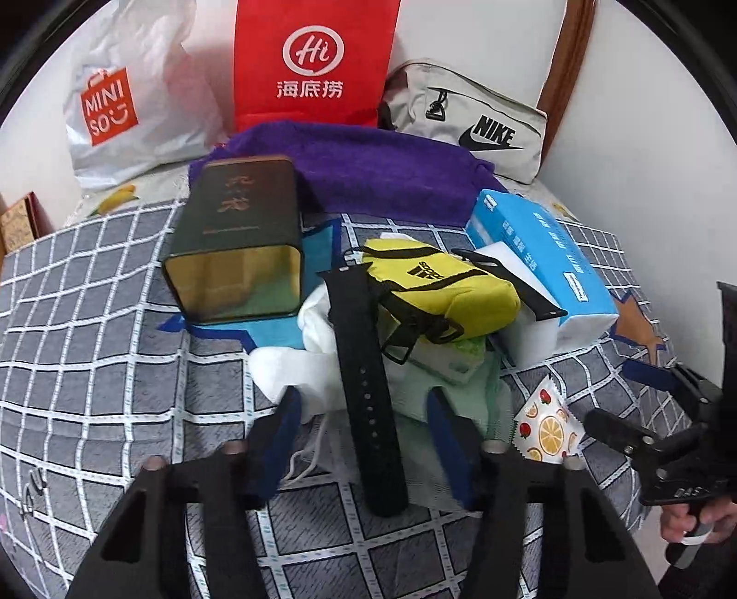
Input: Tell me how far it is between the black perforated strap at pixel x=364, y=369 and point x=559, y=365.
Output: 0.170 metres
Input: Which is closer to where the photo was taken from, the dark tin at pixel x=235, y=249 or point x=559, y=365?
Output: The dark tin at pixel x=235, y=249
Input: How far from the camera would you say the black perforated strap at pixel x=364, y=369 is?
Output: 0.132 metres
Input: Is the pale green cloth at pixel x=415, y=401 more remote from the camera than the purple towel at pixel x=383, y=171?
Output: No
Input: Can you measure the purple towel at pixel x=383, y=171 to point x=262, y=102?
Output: 0.218 metres
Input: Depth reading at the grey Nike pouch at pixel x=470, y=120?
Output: 0.360 metres
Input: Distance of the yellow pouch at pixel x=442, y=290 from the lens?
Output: 0.122 metres
